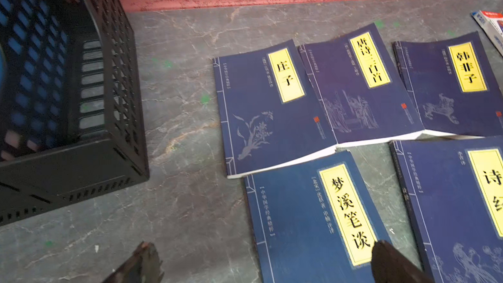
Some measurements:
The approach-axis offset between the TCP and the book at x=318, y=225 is 9.7 centimeters.
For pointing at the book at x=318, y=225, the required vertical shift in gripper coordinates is down.
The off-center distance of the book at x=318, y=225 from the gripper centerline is 5.5 centimeters to the right.
